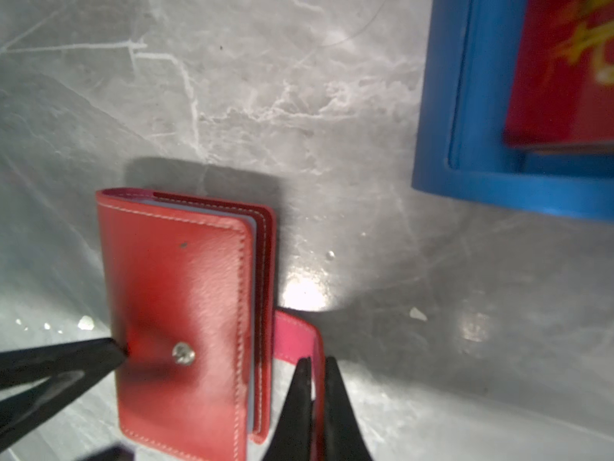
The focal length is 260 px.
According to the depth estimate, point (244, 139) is 10 centimeters from the camera.
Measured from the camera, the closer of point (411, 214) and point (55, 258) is point (411, 214).
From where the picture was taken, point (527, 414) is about 9 centimeters away.
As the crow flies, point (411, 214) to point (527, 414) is 8 centimeters.
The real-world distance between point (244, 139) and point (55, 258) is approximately 14 centimeters.
